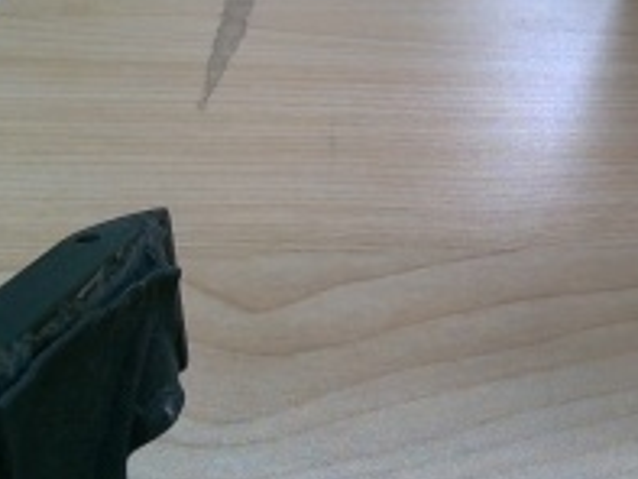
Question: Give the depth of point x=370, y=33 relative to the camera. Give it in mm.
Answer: 210

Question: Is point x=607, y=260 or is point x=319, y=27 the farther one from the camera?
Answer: point x=319, y=27

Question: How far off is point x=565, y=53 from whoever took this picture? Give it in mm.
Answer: 200

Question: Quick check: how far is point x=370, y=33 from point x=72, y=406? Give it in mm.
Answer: 164

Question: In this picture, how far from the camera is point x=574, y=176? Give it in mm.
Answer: 164

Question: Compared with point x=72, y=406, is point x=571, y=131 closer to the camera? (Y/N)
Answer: N

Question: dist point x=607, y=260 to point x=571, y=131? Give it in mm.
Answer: 45

